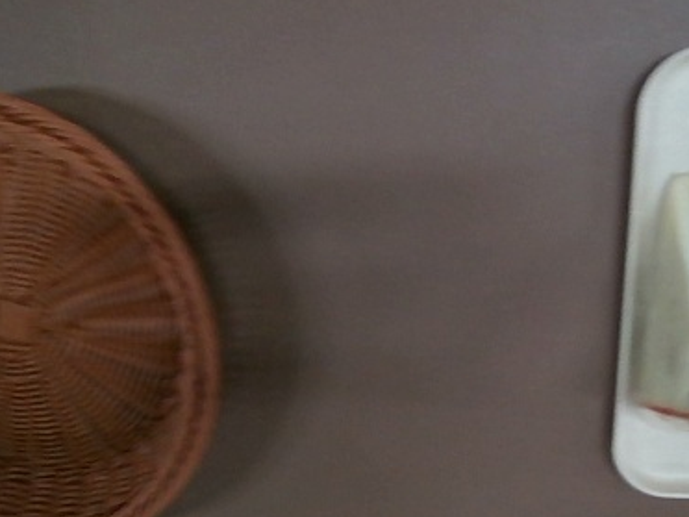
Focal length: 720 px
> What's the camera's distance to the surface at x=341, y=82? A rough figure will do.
It's about 17 inches away.
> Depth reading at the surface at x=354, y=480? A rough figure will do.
About 19 inches.
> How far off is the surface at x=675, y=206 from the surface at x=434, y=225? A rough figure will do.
Around 5 inches.
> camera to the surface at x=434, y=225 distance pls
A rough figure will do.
I'd say 17 inches.
